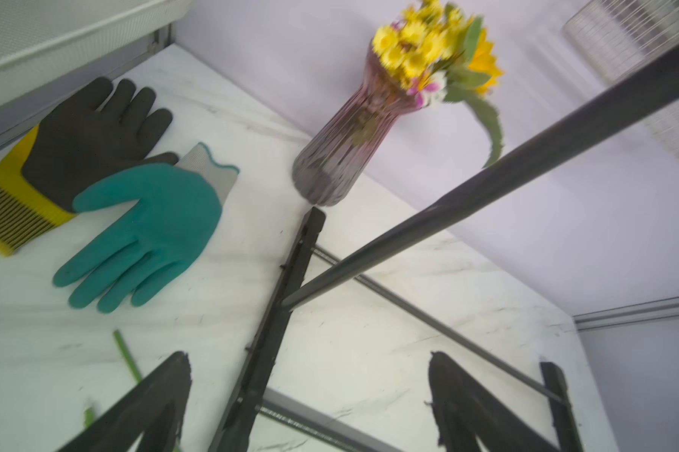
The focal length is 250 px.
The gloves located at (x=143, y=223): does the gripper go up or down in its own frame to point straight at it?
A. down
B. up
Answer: A. down
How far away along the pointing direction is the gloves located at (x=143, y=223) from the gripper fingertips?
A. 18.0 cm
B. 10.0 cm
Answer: A. 18.0 cm
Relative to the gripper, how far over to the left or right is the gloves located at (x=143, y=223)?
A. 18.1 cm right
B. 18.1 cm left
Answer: B. 18.1 cm left
